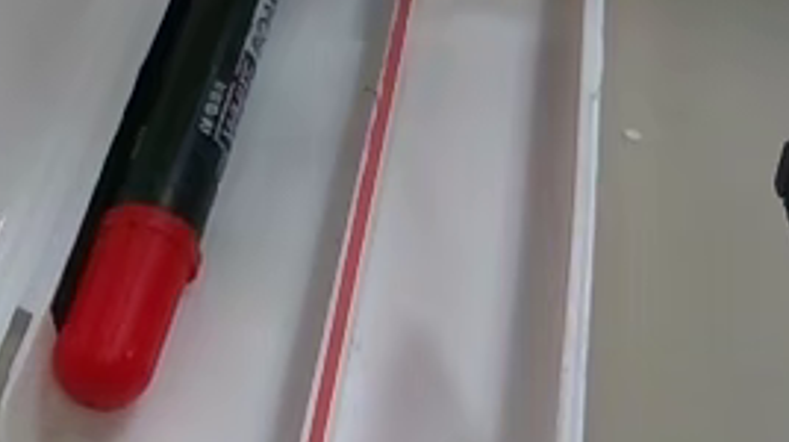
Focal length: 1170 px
The length of the bright red cap located at (x=145, y=257) is what?

approx. 3.5 cm

Quick check: width of the bright red cap located at (x=145, y=257)?

approx. 1.6 cm

Range to the bright red cap located at (x=145, y=257)?

approx. 19.7 cm

